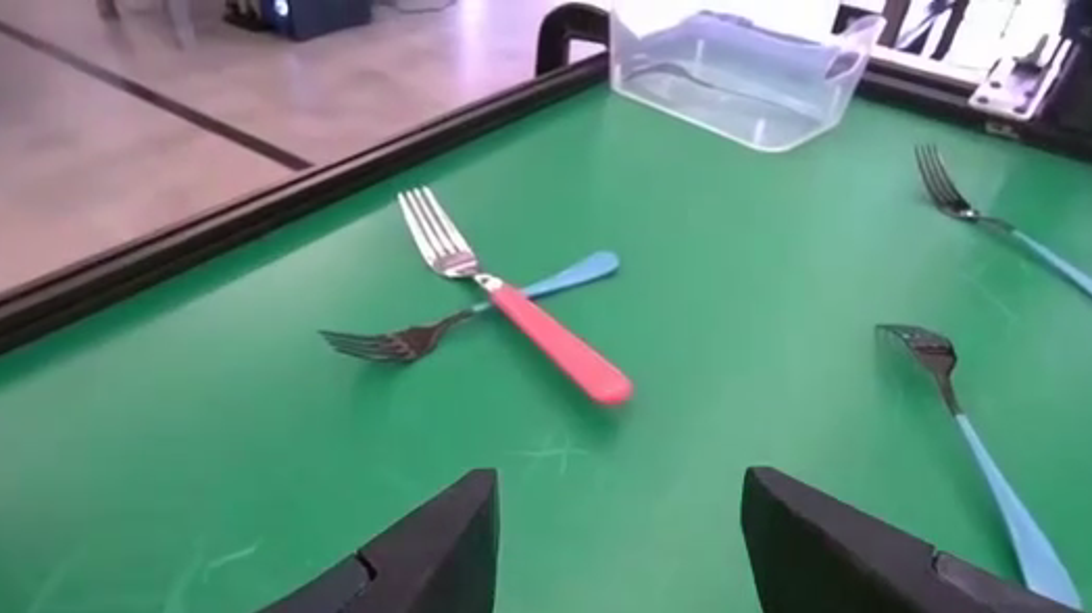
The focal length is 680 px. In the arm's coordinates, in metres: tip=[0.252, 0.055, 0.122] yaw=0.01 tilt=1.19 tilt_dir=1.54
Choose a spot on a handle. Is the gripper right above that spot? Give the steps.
Handle: at (580, 361)
Spot straight below the gripper: below the picture
Error right in the picture ≈ 0.010 m
Error up in the picture ≈ 0.167 m
Picture right, in the arm's axes = (cos(yaw), sin(yaw)) = (cos(0.01), sin(0.01)) = (1.000, 0.010)
Picture up, in the arm's axes = (-sin(yaw), cos(yaw)) = (-0.010, 1.000)
Move = error right · picture right + error up · picture up = 0.010 · (1.000, 0.010) + 0.167 · (-0.010, 1.000) = (0.008, 0.167) m
Goal = tip + move = (0.252, 0.055) + (0.008, 0.167) = (0.260, 0.222) m
Length of the move = √(0.008² + 0.167²) = 0.167 m
Lined up (within 0.02 m)? 0.167 ≥ 0.02, so no
